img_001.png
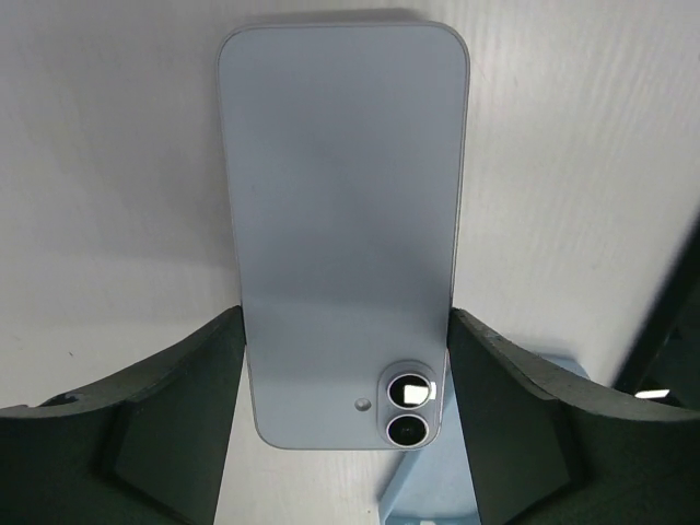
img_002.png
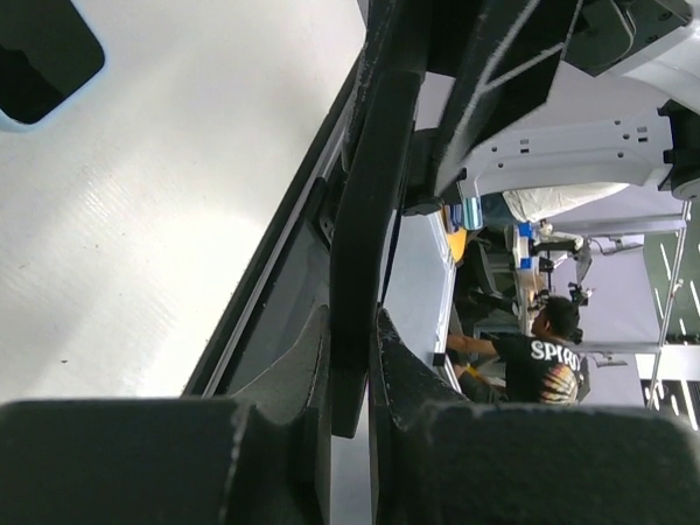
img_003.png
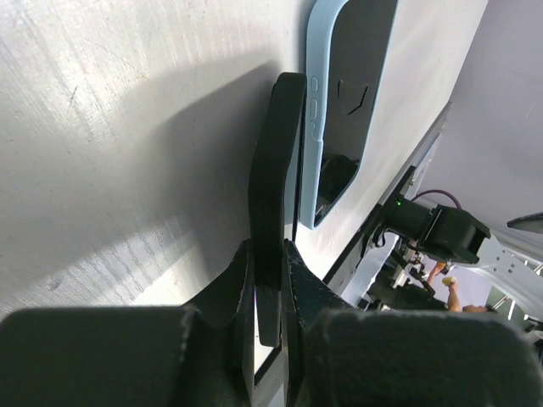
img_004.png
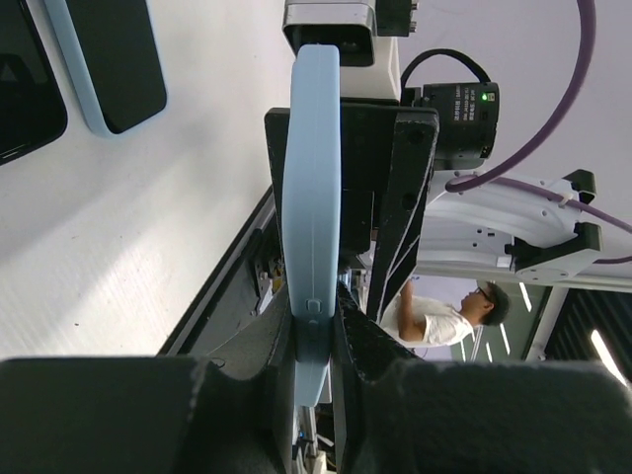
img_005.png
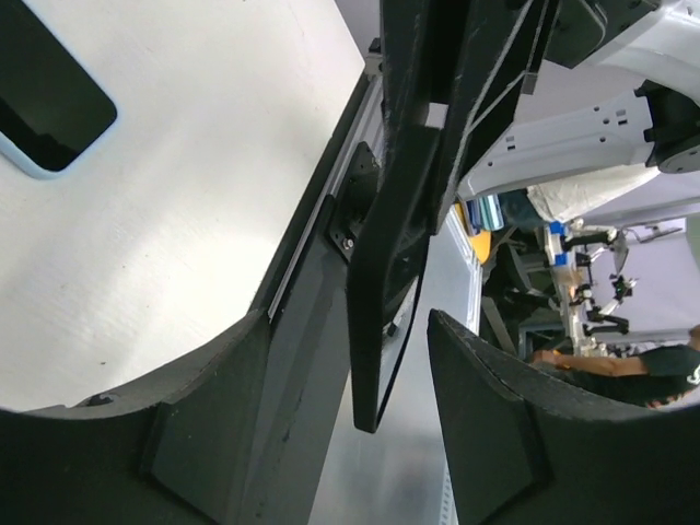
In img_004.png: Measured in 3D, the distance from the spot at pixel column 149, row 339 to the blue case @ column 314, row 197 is 0.280 m.
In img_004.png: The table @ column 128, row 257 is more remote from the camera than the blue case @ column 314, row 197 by 0.197 m.
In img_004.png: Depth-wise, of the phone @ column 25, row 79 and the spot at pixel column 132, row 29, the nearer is the phone @ column 25, row 79.
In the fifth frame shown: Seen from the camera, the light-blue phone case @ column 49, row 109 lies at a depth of 0.257 m.
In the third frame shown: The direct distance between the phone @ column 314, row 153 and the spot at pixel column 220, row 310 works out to 0.134 m.
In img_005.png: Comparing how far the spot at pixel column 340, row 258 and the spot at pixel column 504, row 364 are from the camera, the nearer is the spot at pixel column 504, row 364.
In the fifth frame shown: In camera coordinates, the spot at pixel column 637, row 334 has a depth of 3.766 m.
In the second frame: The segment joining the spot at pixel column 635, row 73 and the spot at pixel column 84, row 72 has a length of 0.338 m.
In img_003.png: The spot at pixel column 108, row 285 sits 0.121 m from the camera.
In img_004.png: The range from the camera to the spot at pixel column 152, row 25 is 0.271 m.
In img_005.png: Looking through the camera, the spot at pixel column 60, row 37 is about 0.278 m away.
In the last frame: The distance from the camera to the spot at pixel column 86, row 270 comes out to 0.272 m.
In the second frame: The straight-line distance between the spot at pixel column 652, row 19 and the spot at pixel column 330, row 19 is 0.402 m.
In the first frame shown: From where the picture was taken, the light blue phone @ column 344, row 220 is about 0.132 m away.
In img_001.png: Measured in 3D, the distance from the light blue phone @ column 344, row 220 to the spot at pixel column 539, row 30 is 0.084 m.
